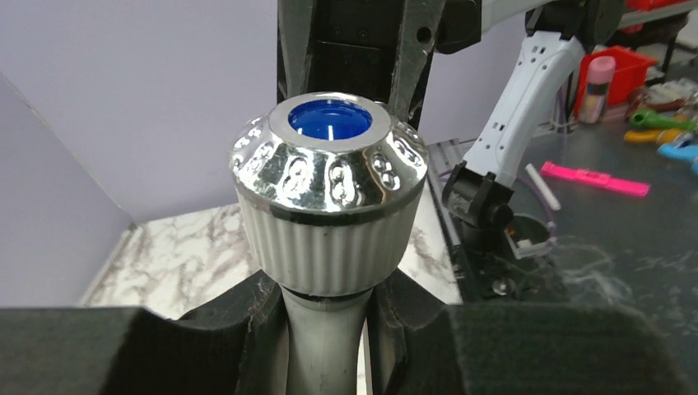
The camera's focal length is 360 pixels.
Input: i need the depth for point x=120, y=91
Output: That's 70.6cm.
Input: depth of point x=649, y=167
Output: Somewhere near 60.9cm.
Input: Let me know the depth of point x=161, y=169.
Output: 82.6cm or so.
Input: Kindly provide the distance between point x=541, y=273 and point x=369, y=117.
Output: I get 53.2cm.
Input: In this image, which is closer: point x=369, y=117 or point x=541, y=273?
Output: Point x=369, y=117 is in front.
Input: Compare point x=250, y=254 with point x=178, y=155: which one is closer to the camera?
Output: Point x=250, y=254, by the look of it.
